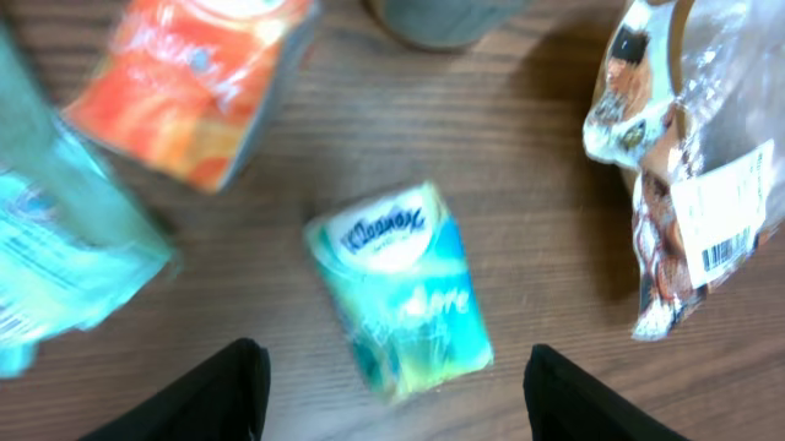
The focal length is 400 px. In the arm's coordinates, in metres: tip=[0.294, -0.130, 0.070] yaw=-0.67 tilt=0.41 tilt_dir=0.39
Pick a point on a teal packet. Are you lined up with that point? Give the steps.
Teal packet: pixel (385, 245)
Where the gripper would land: (365, 306)
Error right in the image ≈ 0.007 m
Error up in the image ≈ 0.021 m
Image right, in the arm's axes = (cos(yaw), sin(yaw)) = (cos(-0.67), sin(-0.67)) = (0.784, -0.621)
Image up, in the arm's axes = (-sin(yaw), cos(yaw)) = (0.621, 0.784)
Move = error right * image right + error up * image up = 0.007 * (0.784, -0.621) + 0.021 * (0.621, 0.784) = (0.019, 0.012) m
New position = tip + move = (0.294, -0.130) + (0.019, 0.012) = (0.313, -0.118) m
Length of the move = sqrt(0.019^2 + 0.012^2) = 0.022 m
Lined up (within 0.02 m)? 0.022 >= 0.02, so no
